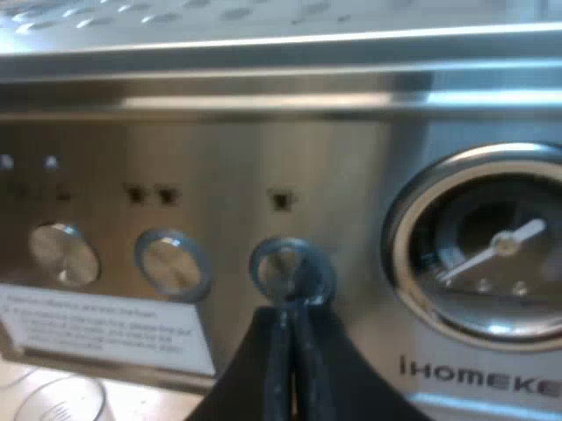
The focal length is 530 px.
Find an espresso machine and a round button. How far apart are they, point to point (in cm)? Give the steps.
Espresso machine: pixel (287, 202), depth ~ 11.0 cm
Round button: pixel (59, 249), depth ~ 13.7 cm
Offset across the image ~ 5.9 cm
Depth offset = 13.7 - 11.0 = 2.7 cm
Distance = sqrt(offset across the image**2 + depth offset**2) = sqrt(5.9**2 + 2.7**2) = 6.5 cm
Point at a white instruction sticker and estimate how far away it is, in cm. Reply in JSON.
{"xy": [154, 333], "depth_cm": 14.4}
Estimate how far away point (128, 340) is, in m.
0.149
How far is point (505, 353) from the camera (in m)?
0.113
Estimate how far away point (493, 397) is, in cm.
12.0
